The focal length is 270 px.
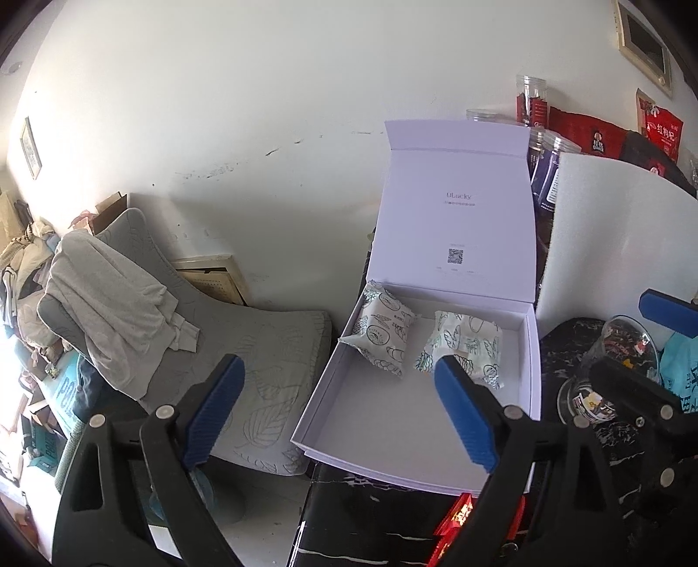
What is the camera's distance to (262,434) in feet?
1.758

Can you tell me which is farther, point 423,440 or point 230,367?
point 423,440

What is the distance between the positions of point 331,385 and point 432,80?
508mm

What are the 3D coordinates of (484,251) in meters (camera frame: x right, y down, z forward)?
(0.181, -0.036, 0.304)

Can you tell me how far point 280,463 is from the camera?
488 mm

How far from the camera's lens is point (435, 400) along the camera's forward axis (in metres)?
0.267

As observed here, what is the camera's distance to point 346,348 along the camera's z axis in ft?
0.996

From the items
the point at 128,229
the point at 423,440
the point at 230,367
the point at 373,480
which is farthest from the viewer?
the point at 128,229

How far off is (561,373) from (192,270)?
101.8 cm

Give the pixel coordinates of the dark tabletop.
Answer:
(361, 519)

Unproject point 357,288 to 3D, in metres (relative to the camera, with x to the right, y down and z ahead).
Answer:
(0.048, 0.026, 0.750)

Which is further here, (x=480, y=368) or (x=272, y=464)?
(x=272, y=464)

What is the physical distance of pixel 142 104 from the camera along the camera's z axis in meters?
0.458

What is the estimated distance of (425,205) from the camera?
1.142ft

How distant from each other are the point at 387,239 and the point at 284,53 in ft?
1.372

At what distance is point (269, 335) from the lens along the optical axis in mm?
763

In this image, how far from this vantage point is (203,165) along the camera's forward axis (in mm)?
576

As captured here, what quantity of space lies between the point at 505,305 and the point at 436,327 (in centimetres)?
9.5

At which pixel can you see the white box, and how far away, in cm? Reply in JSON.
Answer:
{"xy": [418, 441], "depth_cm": 23.7}
